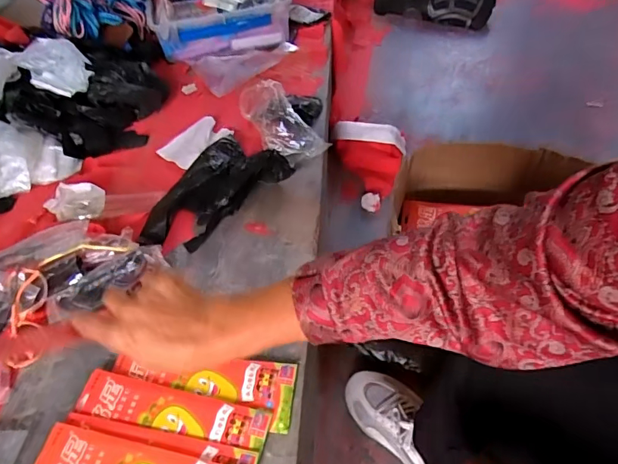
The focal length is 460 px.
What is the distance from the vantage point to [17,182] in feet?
2.83

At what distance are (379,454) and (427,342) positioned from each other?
426 millimetres

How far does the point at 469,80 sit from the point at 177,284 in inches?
53.57

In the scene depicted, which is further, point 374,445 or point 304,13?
point 304,13

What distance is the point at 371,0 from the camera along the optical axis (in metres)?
1.93

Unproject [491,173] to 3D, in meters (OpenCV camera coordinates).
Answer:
(0.310, -0.100, 0.787)

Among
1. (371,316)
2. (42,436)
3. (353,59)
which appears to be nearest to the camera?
(371,316)

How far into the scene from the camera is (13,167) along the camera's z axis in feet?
2.85

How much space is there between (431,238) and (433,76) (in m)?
1.28

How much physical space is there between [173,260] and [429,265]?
533 millimetres

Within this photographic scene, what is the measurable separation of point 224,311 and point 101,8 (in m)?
1.07

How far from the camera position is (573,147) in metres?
1.37

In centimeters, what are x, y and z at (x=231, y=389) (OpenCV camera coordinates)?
(-9.9, 20.1, 59.0)

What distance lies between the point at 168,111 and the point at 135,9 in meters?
0.39

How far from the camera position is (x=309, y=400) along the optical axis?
76.4cm

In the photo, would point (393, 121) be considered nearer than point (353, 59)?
Yes

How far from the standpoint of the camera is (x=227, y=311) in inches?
15.33

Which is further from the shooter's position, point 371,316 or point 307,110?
point 307,110

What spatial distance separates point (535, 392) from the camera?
0.35m

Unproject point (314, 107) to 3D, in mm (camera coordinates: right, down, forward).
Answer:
(12, -278, 1024)

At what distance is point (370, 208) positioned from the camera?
41.87 inches

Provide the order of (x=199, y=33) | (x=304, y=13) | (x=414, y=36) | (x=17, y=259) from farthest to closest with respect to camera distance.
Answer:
1. (x=414, y=36)
2. (x=304, y=13)
3. (x=199, y=33)
4. (x=17, y=259)

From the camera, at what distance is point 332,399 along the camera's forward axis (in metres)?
0.77
